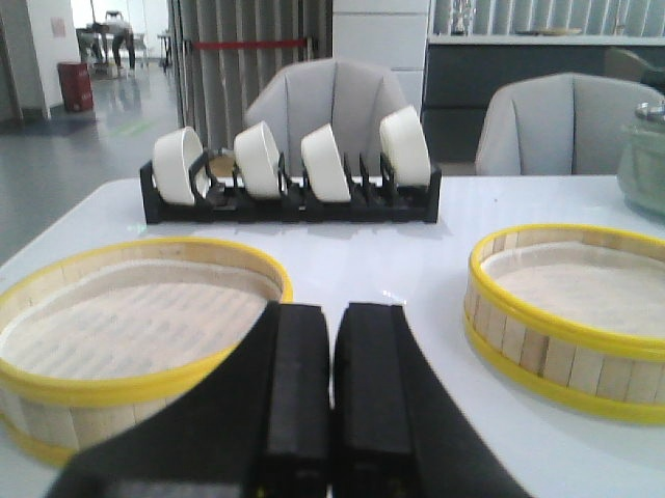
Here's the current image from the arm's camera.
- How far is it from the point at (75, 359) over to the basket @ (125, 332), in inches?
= 1.8
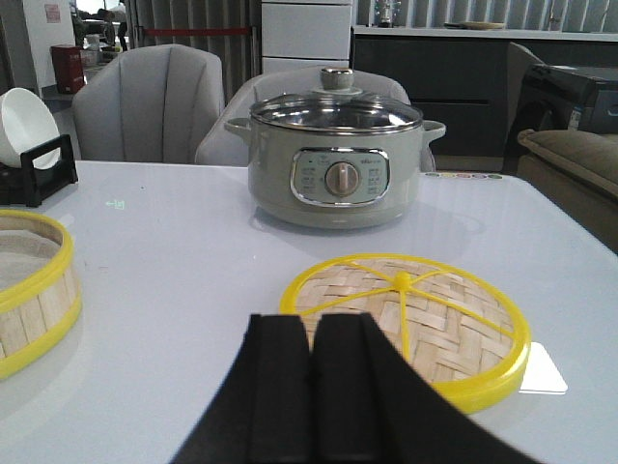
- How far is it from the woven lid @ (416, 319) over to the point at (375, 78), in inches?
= 28.9
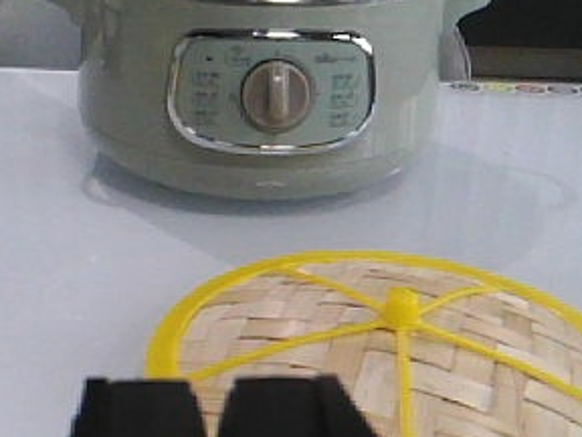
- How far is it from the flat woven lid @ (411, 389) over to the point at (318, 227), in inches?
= 8.8
